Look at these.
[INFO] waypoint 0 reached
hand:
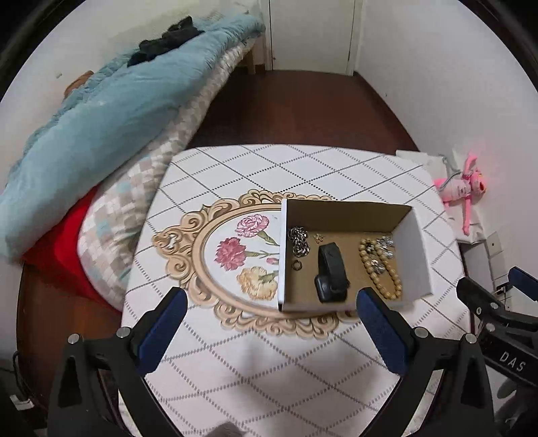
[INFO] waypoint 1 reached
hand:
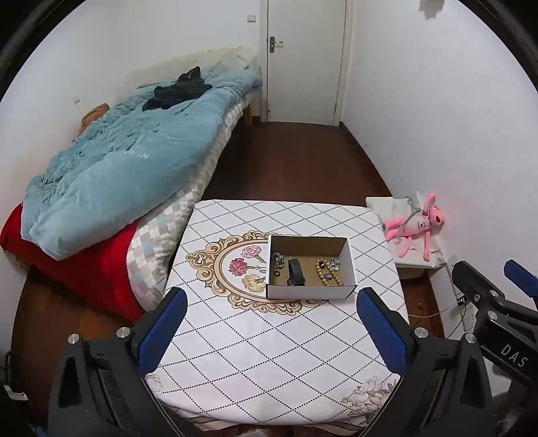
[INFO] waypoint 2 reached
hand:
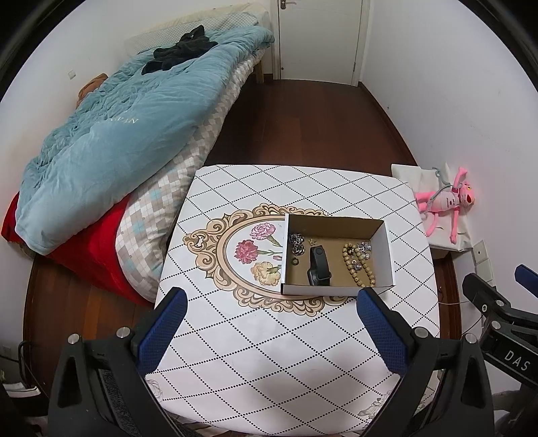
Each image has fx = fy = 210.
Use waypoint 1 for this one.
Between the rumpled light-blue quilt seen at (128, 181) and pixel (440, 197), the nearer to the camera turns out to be the rumpled light-blue quilt seen at (128, 181).
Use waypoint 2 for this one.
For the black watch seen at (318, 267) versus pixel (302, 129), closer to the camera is the black watch seen at (318, 267).
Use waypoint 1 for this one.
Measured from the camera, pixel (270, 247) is 18 in away.
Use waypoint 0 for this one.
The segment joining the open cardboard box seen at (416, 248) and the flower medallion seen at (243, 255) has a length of 9 in.
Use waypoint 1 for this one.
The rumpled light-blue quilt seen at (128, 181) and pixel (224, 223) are 12 in apart.
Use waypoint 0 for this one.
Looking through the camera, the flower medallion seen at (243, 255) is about 11 in away.
